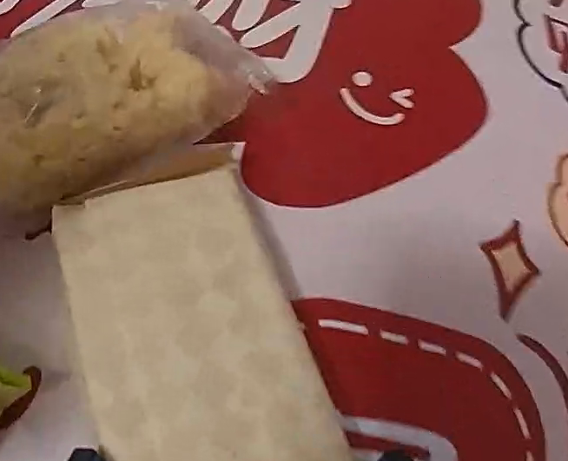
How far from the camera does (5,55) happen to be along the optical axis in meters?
0.151

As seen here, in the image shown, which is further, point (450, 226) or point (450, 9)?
point (450, 9)

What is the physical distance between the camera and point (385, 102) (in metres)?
0.185

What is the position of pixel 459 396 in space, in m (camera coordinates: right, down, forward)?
(0.047, 0.042, 0.131)

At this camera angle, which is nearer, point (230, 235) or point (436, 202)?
point (230, 235)

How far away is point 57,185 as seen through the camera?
5.58 inches

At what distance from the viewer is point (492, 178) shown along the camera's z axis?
0.170 m

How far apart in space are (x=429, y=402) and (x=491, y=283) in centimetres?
4.2

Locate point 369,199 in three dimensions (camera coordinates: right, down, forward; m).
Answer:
(0.026, -0.010, 0.162)

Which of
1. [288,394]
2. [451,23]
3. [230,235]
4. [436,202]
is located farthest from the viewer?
[451,23]

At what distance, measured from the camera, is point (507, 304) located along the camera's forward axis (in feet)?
0.479

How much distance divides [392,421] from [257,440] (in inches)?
1.47

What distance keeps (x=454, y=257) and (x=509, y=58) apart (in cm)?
10.9

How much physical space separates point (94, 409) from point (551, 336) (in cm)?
12.8

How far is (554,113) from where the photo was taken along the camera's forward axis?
0.627 ft

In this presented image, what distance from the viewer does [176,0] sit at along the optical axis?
0.168m

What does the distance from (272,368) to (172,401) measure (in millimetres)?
25

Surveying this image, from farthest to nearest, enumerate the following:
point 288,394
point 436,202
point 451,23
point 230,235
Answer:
1. point 451,23
2. point 436,202
3. point 230,235
4. point 288,394

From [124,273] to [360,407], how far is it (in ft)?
0.229

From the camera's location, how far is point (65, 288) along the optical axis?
0.428ft

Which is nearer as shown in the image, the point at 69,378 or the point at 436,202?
the point at 69,378

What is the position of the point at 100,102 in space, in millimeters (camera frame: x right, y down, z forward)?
(-52, -38, 145)

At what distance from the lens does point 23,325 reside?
0.135 metres
